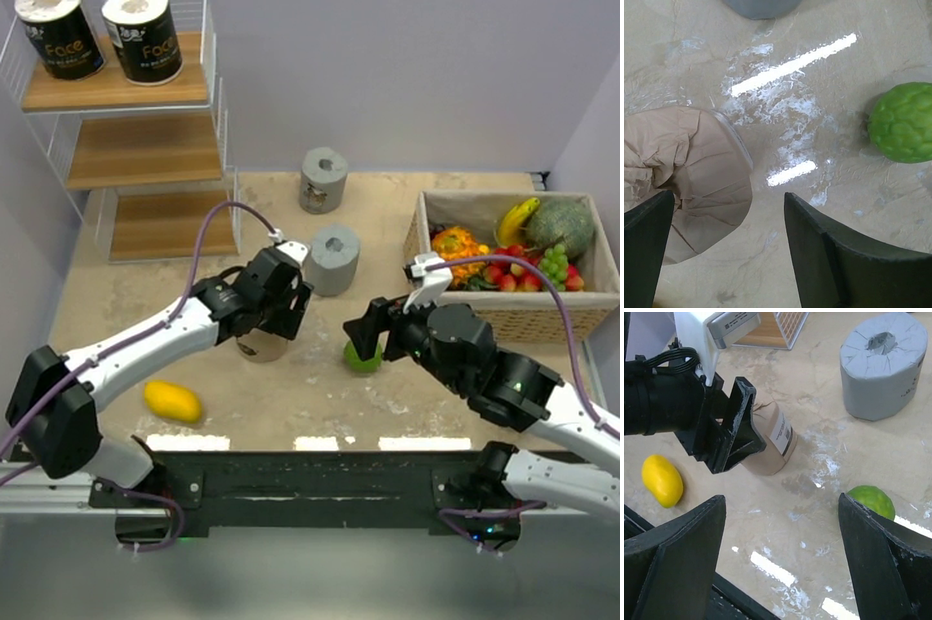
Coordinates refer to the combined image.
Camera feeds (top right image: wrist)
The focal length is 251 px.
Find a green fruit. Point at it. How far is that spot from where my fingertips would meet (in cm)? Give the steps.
Where the fingertips would meet: at (727, 197), depth ≈ 14.8 cm
Green fruit: at (907, 122), depth ≈ 20.2 cm
Ahead = object depth - fingertip depth = 20.2 - 14.8 = 5.4 cm
Right of the fingertips ≈ 14.3 cm
Down from the fingertips ≈ -5.2 cm
Distance = √(ahead² + right² + down²) = √(5.4² + 14.3² + (-5.2)²) = 16.1 cm
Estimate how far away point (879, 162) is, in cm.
26.6
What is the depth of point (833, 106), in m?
0.26
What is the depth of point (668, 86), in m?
0.26
